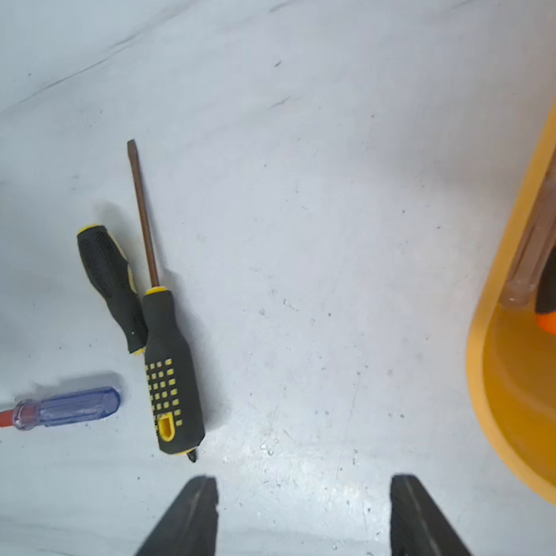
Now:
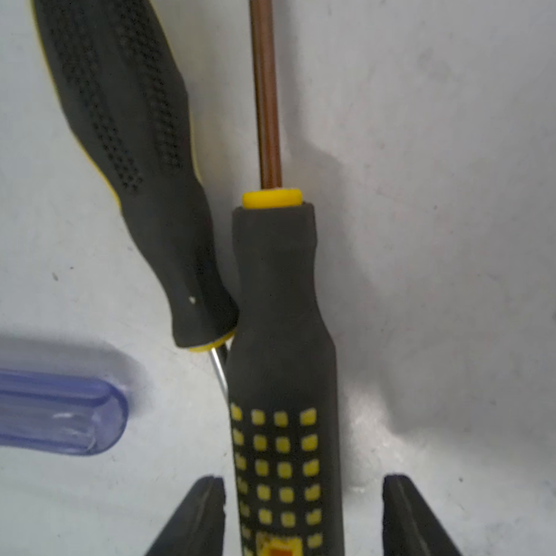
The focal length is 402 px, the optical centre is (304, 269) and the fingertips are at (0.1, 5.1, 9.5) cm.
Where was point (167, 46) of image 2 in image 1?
[118, 251]
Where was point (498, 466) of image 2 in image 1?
[261, 383]
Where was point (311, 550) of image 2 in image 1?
[176, 417]
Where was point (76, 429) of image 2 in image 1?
[97, 404]
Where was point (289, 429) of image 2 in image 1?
[162, 367]
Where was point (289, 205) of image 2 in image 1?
[161, 291]
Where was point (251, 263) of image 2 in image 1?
[149, 312]
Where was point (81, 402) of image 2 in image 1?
[98, 392]
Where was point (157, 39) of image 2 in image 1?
[114, 250]
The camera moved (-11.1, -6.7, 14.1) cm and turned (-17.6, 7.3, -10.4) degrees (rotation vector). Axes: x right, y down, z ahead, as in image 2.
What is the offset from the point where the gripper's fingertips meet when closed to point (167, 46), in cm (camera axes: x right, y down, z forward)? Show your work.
Match in image 1: (118, 251)
Lens distortion: small
Corrected for the turn = (118, 251) rotated by (17.6, -7.3, 10.4) degrees = (52, 70)
Disparity in x = 52 - 167 = -115 px
Pixels from centre = 52 - 304 = -252 px
Depth = (focal length · move right - pixels from centre · move ahead) / disparity = (402 · (-11.1) - (-252) · 14.1) / (-115) = (-4462.2 - (-3553.2)) / (-115) = -909 / (-115) = 7.9 cm
Right of the camera ≈ -2.7 cm
Down from the camera ≈ -4.1 cm
Offset = (right, down, depth) - fingertips = (-2.7, -4.1, 7.9) - (0.1, 5.1, 9.5) = (-2.8, -9.2, -1.6) cm
Is that point where the fingertips would close? no
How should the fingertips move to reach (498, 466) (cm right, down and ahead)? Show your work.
Match in image 1: (261, 383)
Lens distortion: small
Corrected for the turn = (261, 383) rotated by (17.6, -7.3, 10.4) degrees = (202, 244)
Disparity in x = 202 - 498 = -296 px
Pixels from centre = 202 - 304 = -102 px
Depth = (focal length · move right - pixels from centre · move ahead) / disparity = (402 · (-11.1) - (-102) · 14.1) / (-296) = (-4462.2 - (-1438.2)) / (-296) = -3024 / (-296) = 10.2 cm
Right of the camera ≈ 5.0 cm
Down from the camera ≈ 4.7 cm
Offset = (right, down, depth) - fingertips = (5.0, 4.7, 10.2) - (0.1, 5.1, 9.5) = (4.9, -0.4, 0.7) cm
Is that point where the fingertips would close? maybe
